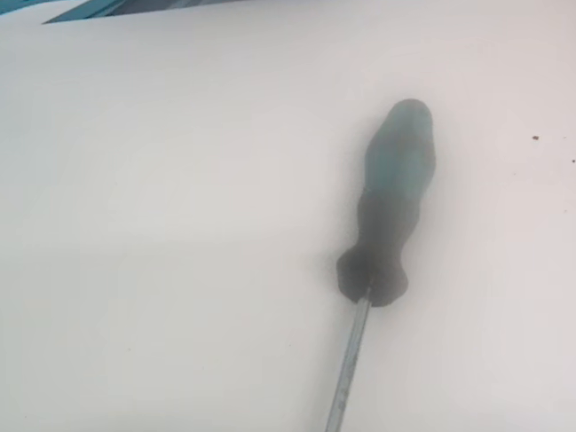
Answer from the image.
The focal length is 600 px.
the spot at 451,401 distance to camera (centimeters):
19.9
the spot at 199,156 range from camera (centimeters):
30.3
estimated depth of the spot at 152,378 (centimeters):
22.0
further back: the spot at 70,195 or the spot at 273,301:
spot at 70,195
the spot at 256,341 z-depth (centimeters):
22.4
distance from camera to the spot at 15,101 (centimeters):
35.6
